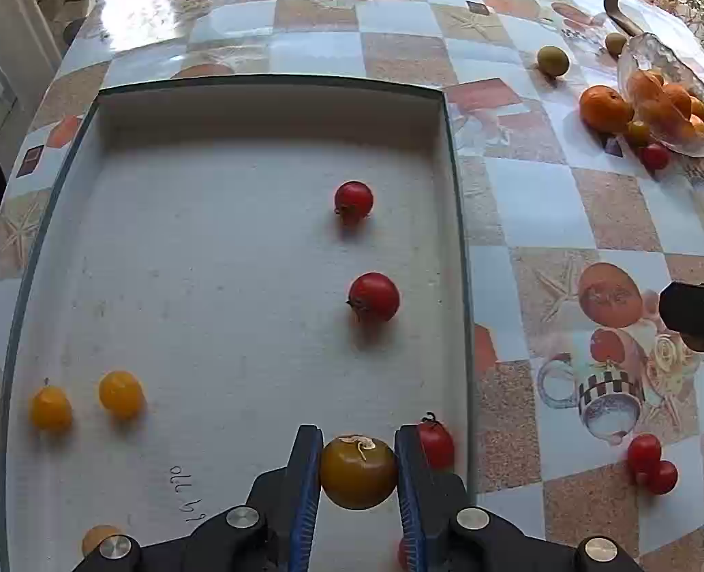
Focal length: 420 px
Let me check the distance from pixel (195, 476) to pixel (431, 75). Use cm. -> 28.5 cm
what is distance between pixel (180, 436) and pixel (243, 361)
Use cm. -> 4.5 cm
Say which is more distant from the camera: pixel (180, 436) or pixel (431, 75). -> Pixel (431, 75)
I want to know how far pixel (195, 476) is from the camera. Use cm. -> 16.2 cm
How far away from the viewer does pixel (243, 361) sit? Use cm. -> 18.4 cm
